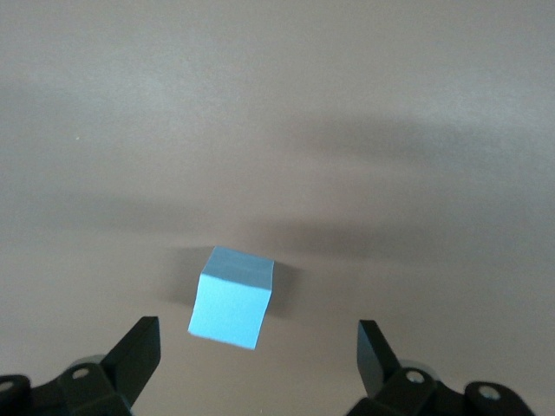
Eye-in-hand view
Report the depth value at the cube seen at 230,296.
about 0.274 metres

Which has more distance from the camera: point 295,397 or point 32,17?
point 295,397

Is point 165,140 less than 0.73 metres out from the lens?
yep

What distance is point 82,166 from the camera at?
about 0.308 metres

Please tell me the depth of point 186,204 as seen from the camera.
about 0.316 metres

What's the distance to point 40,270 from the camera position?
about 0.336 metres

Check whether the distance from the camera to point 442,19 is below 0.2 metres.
nope

